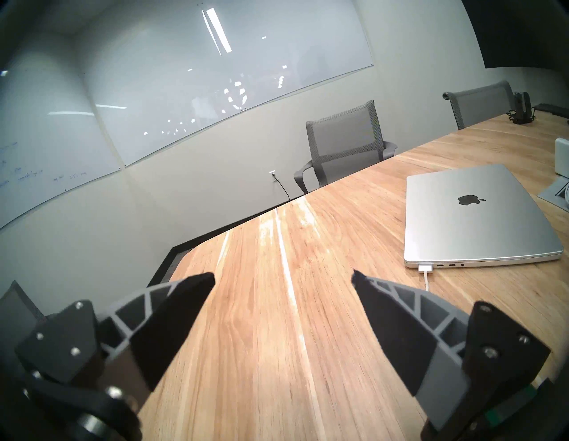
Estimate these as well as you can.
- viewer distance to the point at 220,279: 0.45 m.
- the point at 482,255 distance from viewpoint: 0.23 m.
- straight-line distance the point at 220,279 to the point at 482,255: 0.45 m.
